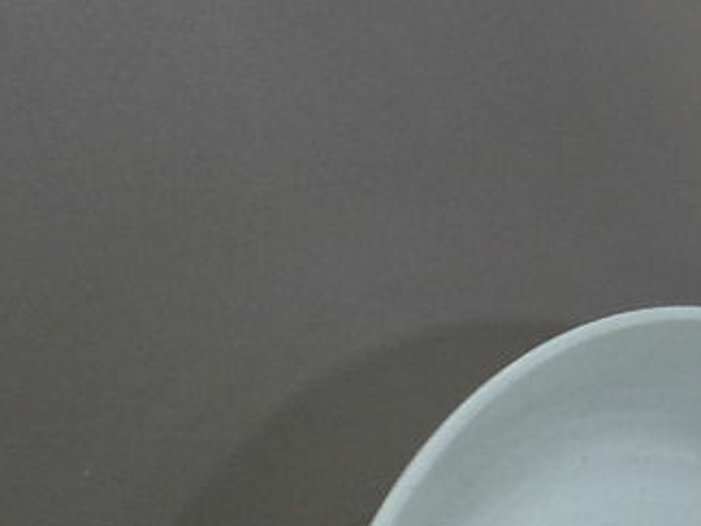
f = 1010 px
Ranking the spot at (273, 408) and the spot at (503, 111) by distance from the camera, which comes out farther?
The spot at (503, 111).
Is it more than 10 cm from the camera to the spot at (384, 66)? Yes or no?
Yes.
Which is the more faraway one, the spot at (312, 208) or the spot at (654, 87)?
The spot at (654, 87).
